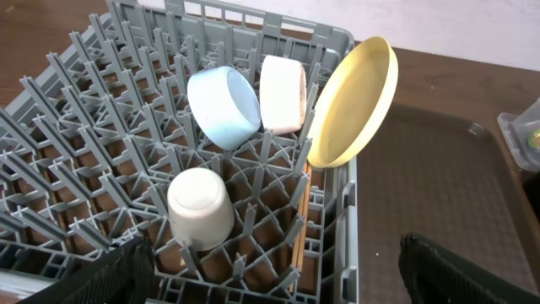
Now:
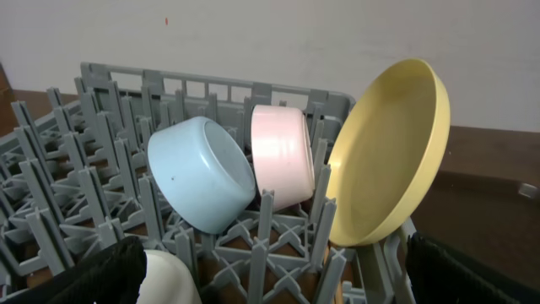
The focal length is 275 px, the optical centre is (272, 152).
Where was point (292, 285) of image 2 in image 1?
[279, 184]
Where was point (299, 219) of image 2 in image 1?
[290, 140]
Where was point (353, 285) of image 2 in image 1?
[318, 188]
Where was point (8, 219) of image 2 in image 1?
[93, 127]
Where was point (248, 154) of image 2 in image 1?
[257, 81]
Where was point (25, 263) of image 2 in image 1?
[116, 159]
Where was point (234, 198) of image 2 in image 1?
[246, 131]
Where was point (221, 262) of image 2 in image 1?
[236, 167]
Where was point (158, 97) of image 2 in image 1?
[179, 17]
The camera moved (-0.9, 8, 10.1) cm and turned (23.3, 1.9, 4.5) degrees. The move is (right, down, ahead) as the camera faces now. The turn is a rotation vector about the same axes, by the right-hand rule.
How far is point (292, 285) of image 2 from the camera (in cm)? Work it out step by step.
In image 1: (279, 184)
Lens distortion: small
Without the rotation = (279, 184) rotated by (-23.3, -1.9, -4.5) degrees = (278, 310)
Shift in y = 310 − 285 = 25 px
Pixels from centre = 310 − 152 = 158 px
Depth = (focal length × move down − pixels from centre × move ahead) ÷ shift = (275 × 8 − 158 × 10.1) ÷ 25 = (2200 − 1595.8) ÷ 25 = 604.2 ÷ 25 = 24.2 cm
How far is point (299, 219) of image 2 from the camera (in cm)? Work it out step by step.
In image 1: (290, 140)
Lens distortion: small
Without the rotation = (290, 140) rotated by (-23.3, -1.9, -4.5) degrees = (285, 255)
Shift in y = 255 − 219 = 36 px
Pixels from centre = 255 − 152 = 103 px
Depth = (focal length × move down − pixels from centre × move ahead) ÷ shift = (275 × 8 − 103 × 10.1) ÷ 36 = (2200 − 1040.3) ÷ 36 = 1159.7 ÷ 36 = 32.2 cm
